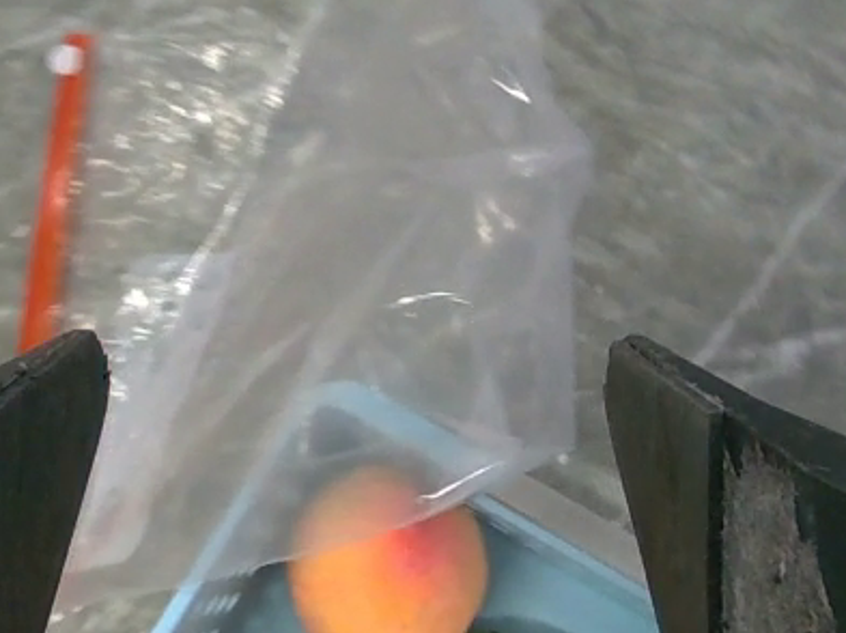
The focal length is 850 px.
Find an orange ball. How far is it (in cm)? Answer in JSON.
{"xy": [386, 603], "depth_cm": 27.4}
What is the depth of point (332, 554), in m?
0.280
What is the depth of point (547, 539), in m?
0.285
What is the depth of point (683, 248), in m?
0.381
